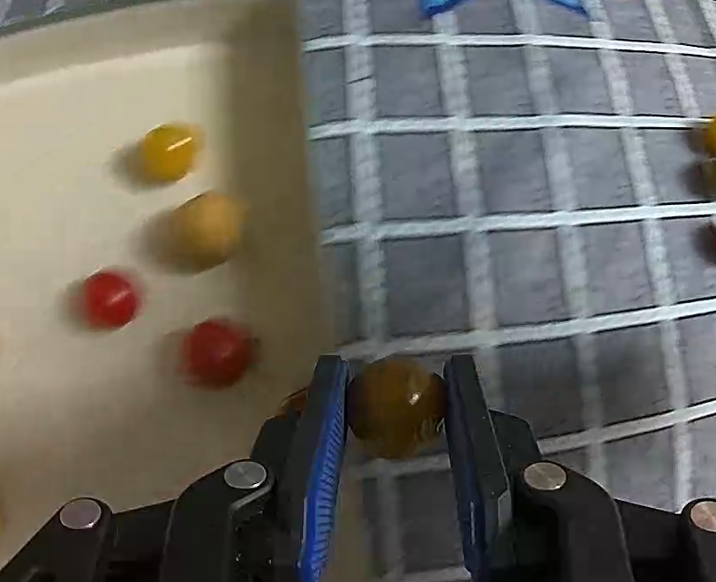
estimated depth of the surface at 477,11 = 220mm.
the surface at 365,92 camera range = 210mm.
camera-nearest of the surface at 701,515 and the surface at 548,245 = The surface at 701,515.
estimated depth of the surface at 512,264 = 197mm.
